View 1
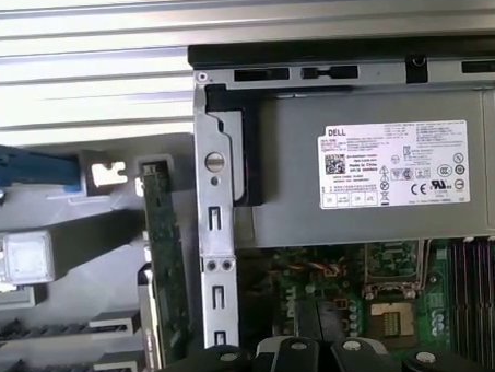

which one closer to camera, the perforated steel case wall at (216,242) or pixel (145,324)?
perforated steel case wall at (216,242)
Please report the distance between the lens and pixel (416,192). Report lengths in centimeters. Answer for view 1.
21.5
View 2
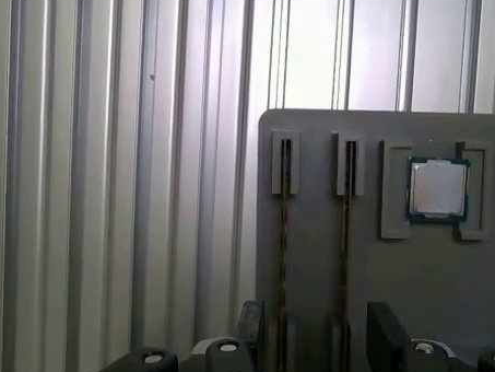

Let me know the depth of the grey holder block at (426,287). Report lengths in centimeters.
25.3
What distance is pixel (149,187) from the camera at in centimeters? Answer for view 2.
26.7
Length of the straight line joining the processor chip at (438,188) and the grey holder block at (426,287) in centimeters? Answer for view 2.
6.2
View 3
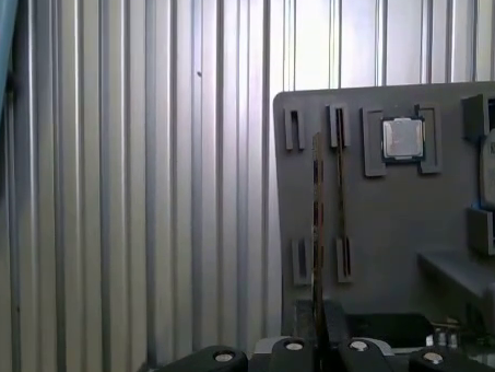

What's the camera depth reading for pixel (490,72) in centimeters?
34.9
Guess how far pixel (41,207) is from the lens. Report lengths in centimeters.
38.4
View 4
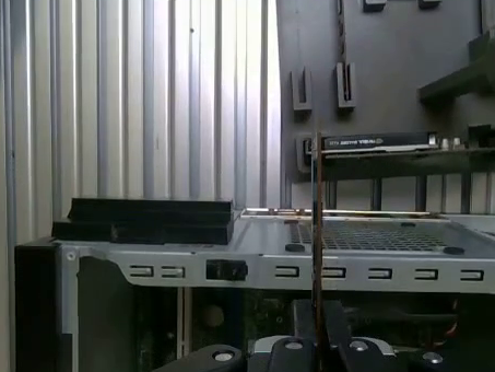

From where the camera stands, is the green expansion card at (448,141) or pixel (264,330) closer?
green expansion card at (448,141)
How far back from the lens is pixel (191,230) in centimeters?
22.5
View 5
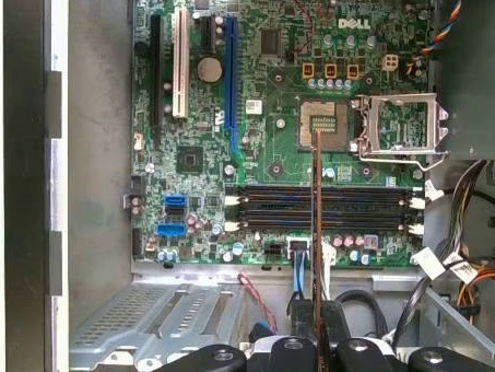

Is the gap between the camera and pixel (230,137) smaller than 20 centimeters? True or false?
False
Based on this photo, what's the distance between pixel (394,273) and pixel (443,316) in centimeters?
6.1
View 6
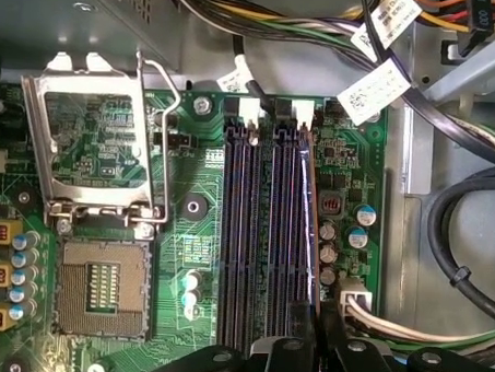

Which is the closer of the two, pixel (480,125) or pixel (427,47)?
pixel (480,125)
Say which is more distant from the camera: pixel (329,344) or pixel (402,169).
pixel (402,169)
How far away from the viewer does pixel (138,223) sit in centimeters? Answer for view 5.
37.0
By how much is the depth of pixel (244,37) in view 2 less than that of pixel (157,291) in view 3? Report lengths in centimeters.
12.5
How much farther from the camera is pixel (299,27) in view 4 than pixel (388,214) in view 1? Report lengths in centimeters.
13.8
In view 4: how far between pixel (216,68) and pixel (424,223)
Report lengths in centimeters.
20.9
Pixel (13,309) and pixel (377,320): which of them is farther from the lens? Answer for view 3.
pixel (13,309)
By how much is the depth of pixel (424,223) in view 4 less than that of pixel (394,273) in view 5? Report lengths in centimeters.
6.6
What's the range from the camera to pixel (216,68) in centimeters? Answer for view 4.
36.7
